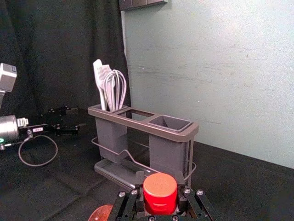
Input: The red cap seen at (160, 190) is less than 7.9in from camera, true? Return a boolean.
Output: True
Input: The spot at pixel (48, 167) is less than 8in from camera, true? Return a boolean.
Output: False
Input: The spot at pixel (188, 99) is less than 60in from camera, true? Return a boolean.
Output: True
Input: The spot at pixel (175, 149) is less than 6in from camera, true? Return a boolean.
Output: False
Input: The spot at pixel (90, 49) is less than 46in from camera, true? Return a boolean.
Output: True
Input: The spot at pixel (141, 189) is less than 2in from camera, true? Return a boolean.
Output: False
